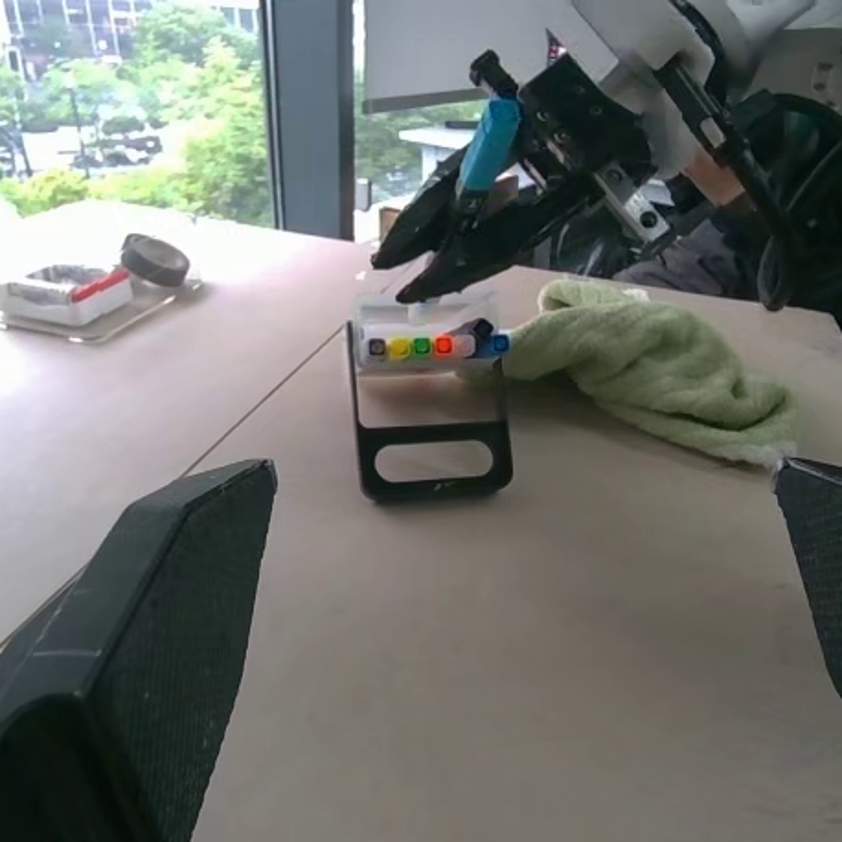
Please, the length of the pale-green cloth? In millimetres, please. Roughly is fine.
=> 162 millimetres
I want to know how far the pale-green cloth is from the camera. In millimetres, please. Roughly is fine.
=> 425 millimetres
